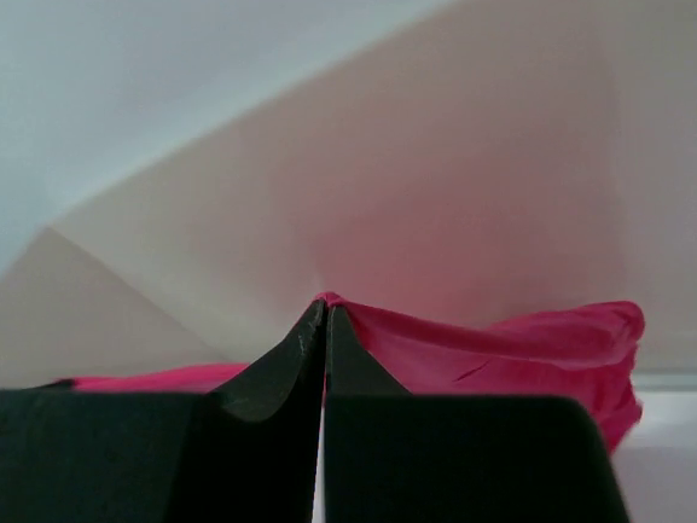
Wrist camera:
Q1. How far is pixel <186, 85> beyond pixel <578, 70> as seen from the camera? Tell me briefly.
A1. About 16.9 centimeters further away.

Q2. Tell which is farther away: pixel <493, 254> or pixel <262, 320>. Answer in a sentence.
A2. Pixel <262, 320> is further away.

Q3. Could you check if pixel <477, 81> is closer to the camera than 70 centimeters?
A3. Yes.

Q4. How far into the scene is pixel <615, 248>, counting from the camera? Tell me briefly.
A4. Approximately 46.5 centimeters.

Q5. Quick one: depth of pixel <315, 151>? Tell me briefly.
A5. 46.7 centimeters from the camera.

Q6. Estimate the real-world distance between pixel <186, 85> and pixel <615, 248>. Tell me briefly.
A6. roughly 47.3 centimeters

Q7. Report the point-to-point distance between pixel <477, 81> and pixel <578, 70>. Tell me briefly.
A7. About 7.0 centimeters apart.

